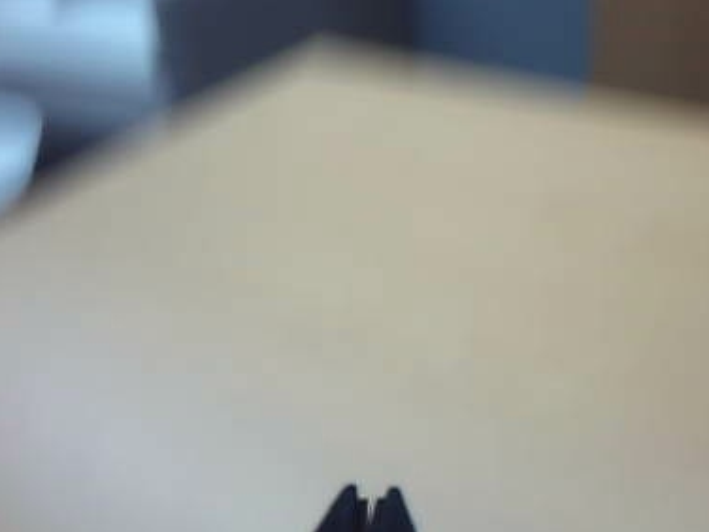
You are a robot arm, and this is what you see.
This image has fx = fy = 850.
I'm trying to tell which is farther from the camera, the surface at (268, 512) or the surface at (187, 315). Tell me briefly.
The surface at (187, 315) is more distant.
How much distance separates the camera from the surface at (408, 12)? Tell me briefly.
Around 2586 mm.
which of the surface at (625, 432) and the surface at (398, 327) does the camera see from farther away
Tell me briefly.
I think the surface at (398, 327).
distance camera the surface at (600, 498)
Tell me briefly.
Roughly 485 mm.
